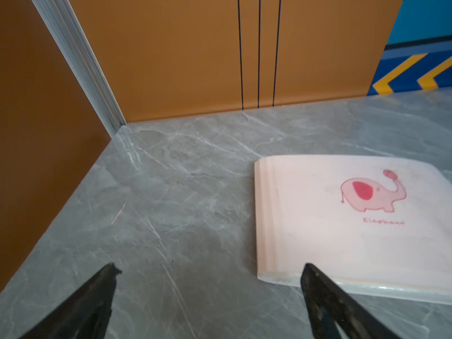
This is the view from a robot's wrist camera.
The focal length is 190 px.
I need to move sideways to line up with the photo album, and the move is 5.7 inches right.
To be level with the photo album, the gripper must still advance 3.1 inches.
